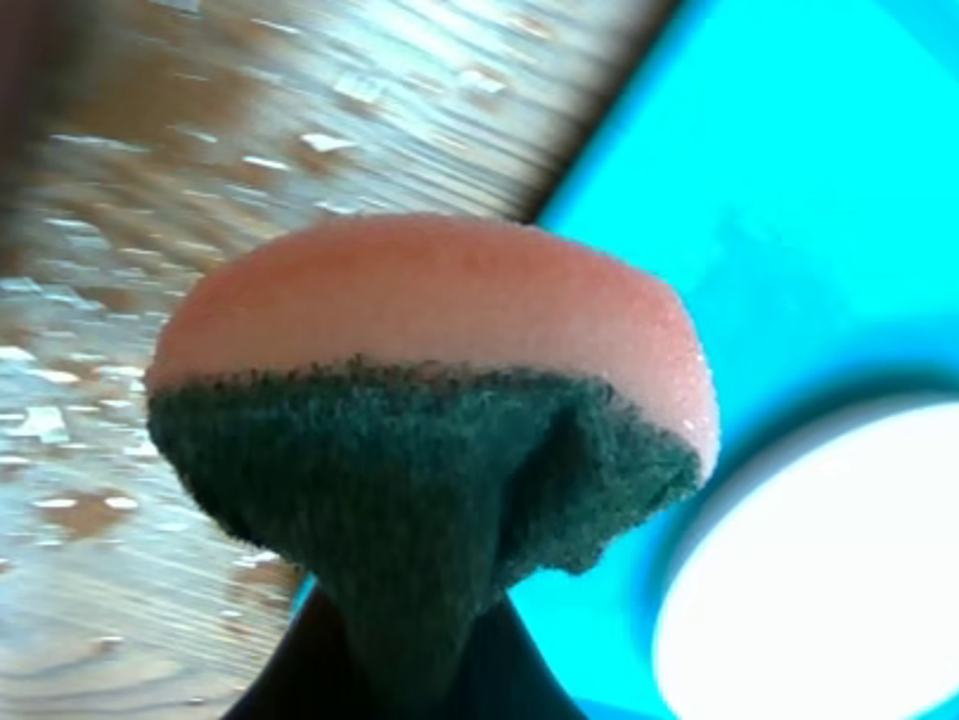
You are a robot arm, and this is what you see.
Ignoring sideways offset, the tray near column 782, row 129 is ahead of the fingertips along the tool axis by 16cm.
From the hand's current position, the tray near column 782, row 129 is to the right.
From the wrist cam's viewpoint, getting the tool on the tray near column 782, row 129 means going up.
